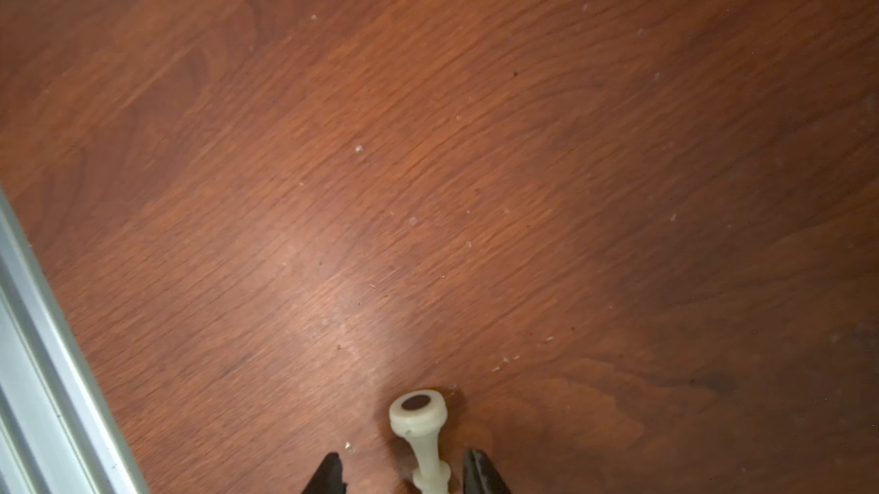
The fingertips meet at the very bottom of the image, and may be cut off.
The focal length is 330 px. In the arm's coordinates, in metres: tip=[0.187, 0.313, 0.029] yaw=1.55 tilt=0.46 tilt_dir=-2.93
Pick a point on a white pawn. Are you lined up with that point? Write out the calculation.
White pawn: pixel (419, 410)
Going straight down, the gripper lands at: (415, 453)
Offset right in the picture: about 0.001 m
Offset up in the picture: about 0.014 m
Picture right, in the arm's axes = (cos(yaw), sin(yaw)) = (cos(1.55), sin(1.55)) = (0.021, 1.000)
Picture up, in the arm's axes = (-sin(yaw), cos(yaw)) = (-1.000, 0.021)
Move = offset right * picture right + offset up * picture up = 0.001 * (0.021, 1.000) + 0.014 * (-1.000, 0.021) = (-0.014, 0.001) m
Target = tip + move = (0.187, 0.313) + (-0.014, 0.001) = (0.173, 0.314) m
Length of the move = sqrt((-0.014)^2 + 0.001^2) = 0.014 m
Lined up (within 0.02 m)? 0.014 < 0.02, so yes
